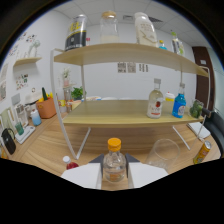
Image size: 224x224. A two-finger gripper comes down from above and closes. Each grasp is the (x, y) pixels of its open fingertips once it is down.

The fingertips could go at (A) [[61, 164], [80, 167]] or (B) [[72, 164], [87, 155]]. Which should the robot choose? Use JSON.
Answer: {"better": "A", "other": "finger_hits_object"}

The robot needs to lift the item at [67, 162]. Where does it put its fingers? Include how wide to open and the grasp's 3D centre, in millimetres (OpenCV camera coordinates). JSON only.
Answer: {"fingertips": [[64, 168], [76, 162]], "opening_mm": 40, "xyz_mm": [-105, 135, 172]}

